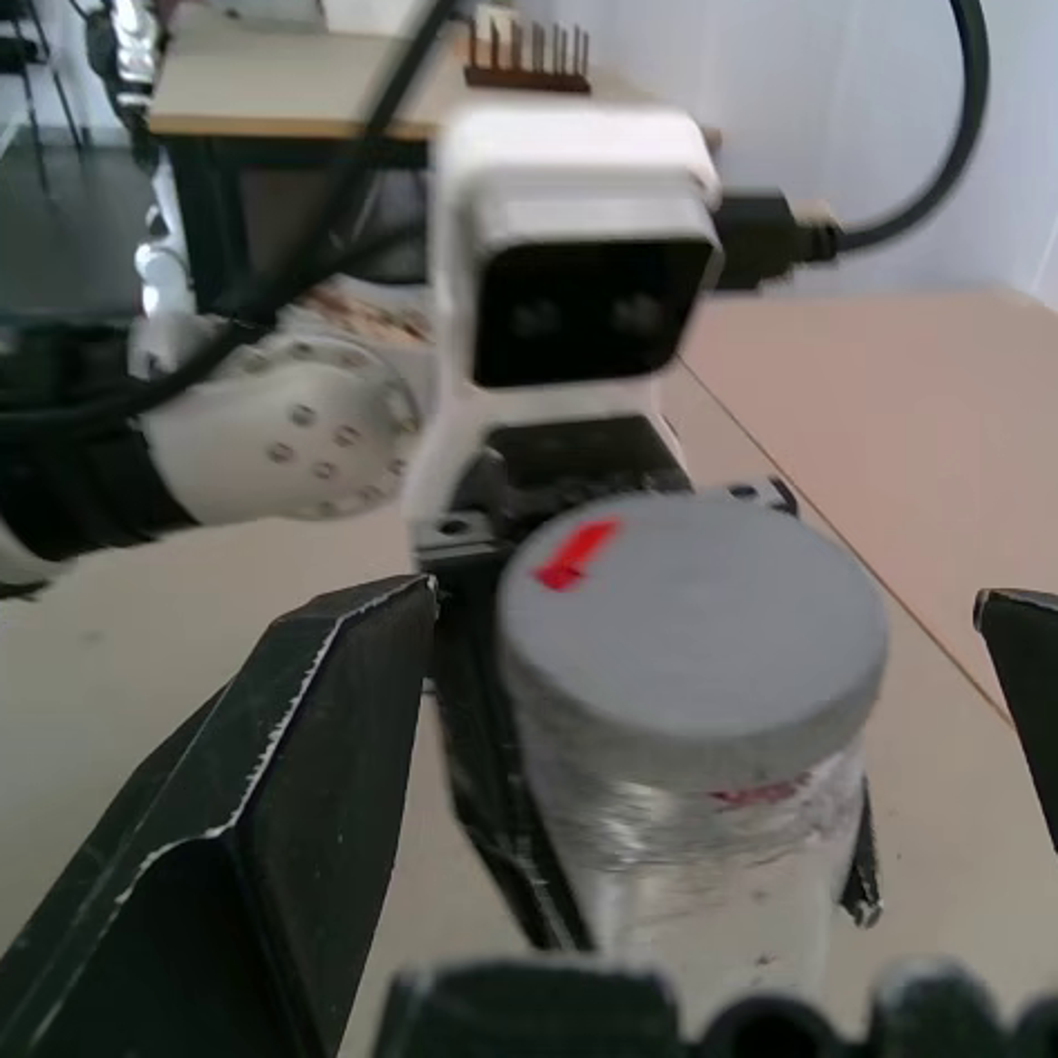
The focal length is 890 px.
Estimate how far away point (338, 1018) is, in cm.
6.9
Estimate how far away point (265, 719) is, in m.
0.07
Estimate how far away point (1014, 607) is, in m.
0.09
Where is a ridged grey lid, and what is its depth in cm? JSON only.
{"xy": [707, 654], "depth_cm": 10.0}
